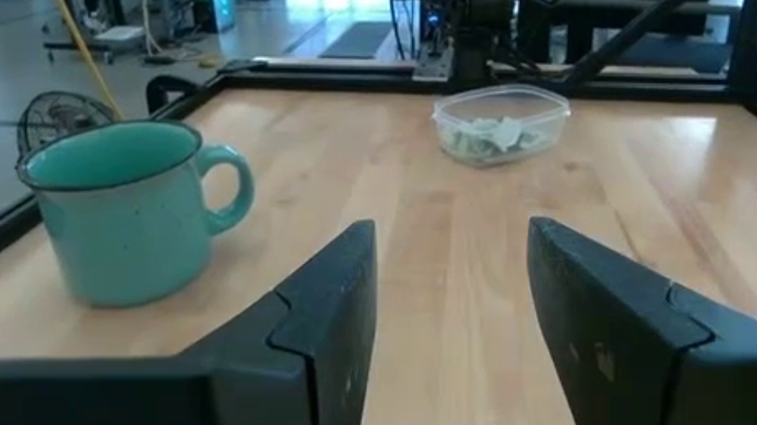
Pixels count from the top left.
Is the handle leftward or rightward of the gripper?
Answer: Left.
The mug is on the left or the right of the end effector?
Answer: Left.
